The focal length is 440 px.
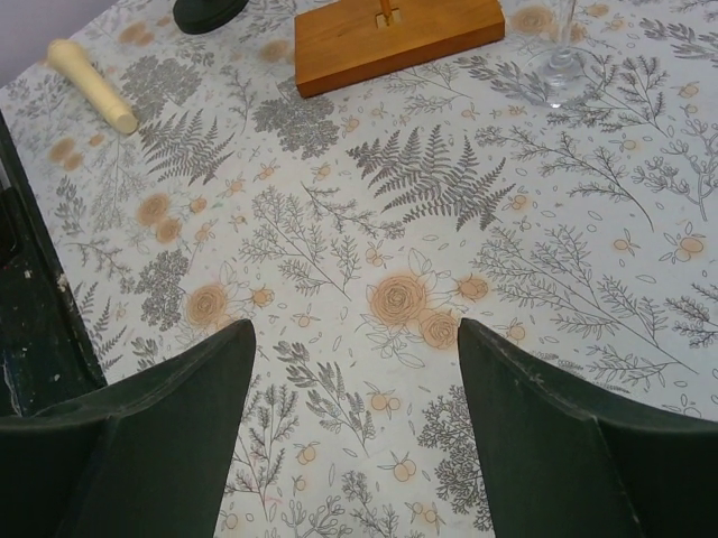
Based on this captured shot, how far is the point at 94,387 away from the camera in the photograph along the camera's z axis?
0.39 m

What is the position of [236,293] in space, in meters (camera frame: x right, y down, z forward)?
(-0.107, 0.017, 0.383)

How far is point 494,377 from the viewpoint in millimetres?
110

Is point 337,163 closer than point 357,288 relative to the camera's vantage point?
No

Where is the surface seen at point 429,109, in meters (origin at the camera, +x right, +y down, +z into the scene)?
(0.066, -0.155, 0.413)

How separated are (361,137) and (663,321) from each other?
28.9 centimetres

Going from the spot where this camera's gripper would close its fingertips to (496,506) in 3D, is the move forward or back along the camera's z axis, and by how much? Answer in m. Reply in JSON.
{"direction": "back", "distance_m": 0.040}

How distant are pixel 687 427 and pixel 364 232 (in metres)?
0.32

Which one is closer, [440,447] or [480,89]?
[440,447]

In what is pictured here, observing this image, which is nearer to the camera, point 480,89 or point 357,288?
point 357,288

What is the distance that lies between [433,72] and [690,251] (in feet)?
0.90

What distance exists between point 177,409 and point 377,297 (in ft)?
0.85

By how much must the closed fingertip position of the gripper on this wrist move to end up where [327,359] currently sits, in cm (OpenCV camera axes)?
(-2.3, 4.5, 18.3)

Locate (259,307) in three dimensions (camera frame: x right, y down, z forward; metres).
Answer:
(-0.083, 0.028, 0.370)

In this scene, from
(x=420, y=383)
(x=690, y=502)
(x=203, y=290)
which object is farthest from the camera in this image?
(x=203, y=290)

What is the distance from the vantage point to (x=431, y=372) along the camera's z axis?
1.003 feet

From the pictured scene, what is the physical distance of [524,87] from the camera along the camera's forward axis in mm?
391

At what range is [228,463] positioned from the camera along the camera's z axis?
0.12m

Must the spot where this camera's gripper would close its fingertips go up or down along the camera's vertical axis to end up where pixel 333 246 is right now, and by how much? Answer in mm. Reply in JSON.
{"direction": "up", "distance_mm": 43}

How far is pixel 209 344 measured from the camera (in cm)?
11.7

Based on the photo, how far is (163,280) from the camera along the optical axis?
41.3cm

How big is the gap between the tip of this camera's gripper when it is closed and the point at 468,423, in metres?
0.17

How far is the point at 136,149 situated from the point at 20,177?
0.18 metres

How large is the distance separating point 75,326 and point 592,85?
521mm

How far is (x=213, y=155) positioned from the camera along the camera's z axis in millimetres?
471

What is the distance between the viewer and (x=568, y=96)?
372 mm

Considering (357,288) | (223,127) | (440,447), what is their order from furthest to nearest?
(223,127) > (357,288) > (440,447)
